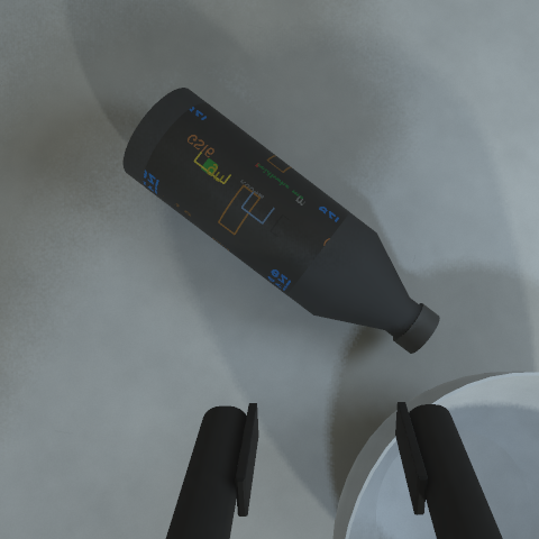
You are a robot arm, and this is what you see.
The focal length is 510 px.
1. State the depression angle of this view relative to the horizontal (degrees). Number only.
81
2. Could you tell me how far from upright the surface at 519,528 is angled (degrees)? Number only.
90
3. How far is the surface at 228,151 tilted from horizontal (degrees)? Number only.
16
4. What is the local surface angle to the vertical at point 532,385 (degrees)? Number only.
14
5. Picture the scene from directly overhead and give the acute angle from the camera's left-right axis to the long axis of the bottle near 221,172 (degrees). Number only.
37
